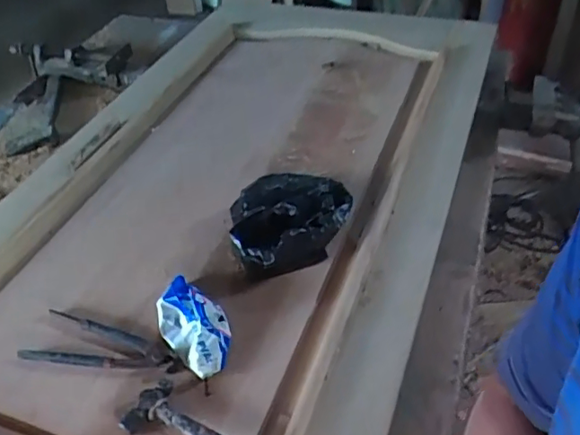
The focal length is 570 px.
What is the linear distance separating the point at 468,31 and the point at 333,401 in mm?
1112

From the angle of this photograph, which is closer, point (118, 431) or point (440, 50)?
point (118, 431)

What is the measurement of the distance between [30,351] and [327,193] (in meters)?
0.501

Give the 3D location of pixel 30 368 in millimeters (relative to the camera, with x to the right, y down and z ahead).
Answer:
(-356, 208, 781)

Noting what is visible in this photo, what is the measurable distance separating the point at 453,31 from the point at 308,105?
19.54 inches

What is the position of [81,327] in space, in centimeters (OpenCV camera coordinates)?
(-30.4, 16.0, 82.6)

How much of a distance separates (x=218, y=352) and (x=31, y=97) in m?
1.114

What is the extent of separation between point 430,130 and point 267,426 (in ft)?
2.286

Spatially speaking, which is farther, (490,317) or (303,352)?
(490,317)

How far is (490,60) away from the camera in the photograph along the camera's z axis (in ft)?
4.593

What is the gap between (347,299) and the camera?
0.824 meters

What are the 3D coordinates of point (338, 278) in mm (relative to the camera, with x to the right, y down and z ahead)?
(74, 93, 869)

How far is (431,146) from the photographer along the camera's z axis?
1111 mm

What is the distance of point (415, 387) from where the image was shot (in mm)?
791

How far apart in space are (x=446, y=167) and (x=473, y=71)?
37.1cm

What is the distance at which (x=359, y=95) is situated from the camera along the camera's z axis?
1269mm

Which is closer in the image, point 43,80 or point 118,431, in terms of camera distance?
point 118,431

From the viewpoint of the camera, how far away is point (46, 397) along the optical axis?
2.452ft

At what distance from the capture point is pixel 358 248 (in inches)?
35.60

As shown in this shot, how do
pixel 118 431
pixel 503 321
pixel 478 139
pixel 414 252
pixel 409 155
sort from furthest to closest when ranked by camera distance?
pixel 503 321
pixel 478 139
pixel 409 155
pixel 414 252
pixel 118 431

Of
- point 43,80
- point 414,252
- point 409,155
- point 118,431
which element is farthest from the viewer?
point 43,80

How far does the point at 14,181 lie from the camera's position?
129.2 centimetres

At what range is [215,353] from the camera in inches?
29.83
